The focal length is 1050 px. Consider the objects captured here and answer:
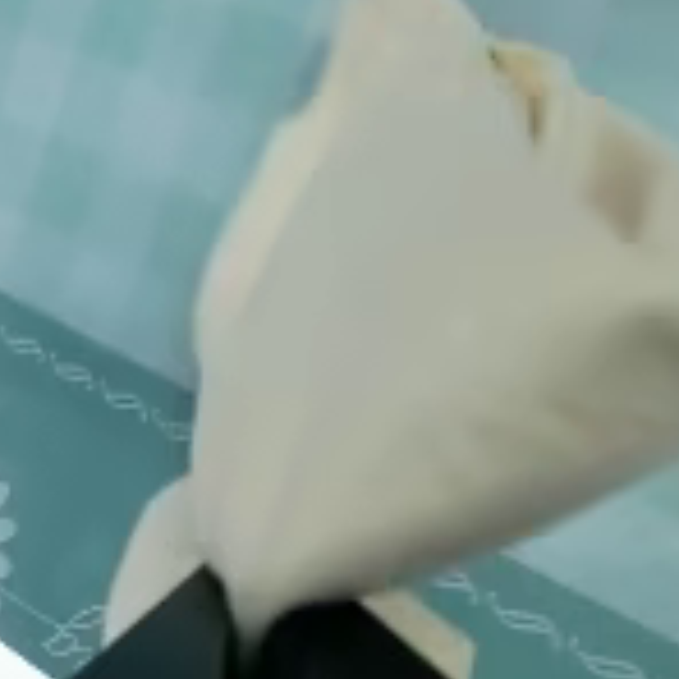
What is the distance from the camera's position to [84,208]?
0.49 meters

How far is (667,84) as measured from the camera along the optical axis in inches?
14.35

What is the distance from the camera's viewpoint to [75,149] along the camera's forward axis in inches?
19.17

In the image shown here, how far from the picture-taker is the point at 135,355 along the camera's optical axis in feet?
1.55

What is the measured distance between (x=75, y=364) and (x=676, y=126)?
28.1 centimetres

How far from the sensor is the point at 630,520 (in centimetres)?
37.9

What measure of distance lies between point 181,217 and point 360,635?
33.2cm

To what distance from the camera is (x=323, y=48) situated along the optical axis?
0.42m

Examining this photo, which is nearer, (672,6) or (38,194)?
(672,6)

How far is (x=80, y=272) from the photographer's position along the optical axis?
48.9cm

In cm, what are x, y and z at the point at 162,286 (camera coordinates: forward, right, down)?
(46.5, -7.9, -2.4)

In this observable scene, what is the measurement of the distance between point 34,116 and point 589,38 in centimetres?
26.2

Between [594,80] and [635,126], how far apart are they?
0.072 feet

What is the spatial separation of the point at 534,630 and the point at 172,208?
0.758 feet

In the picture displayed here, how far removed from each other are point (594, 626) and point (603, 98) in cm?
18.6

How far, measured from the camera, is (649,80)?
367 mm

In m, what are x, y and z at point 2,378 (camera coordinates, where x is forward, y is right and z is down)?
(0.514, -0.169, 0.019)

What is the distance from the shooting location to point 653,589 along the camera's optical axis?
37.7 centimetres

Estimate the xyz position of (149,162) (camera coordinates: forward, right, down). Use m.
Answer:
(0.467, -0.085, -0.079)
